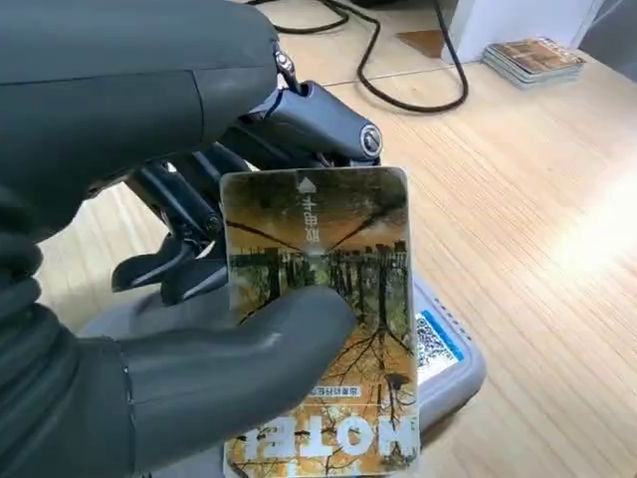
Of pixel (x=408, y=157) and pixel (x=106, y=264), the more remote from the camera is pixel (x=408, y=157).
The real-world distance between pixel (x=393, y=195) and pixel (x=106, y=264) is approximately 133 millimeters.
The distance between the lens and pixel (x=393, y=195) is 119 millimeters.
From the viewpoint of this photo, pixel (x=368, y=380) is 112 millimeters away.
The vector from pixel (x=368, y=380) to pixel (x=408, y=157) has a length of 189 millimeters.
